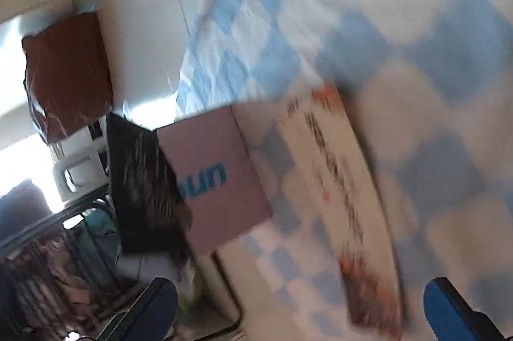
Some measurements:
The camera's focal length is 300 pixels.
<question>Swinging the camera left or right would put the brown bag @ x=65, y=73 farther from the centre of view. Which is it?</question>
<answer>Right.</answer>
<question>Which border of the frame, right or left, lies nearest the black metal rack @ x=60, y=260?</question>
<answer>Left.</answer>
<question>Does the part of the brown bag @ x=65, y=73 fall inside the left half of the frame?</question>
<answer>Yes.</answer>
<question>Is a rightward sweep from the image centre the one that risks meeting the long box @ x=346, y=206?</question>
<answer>Yes.</answer>
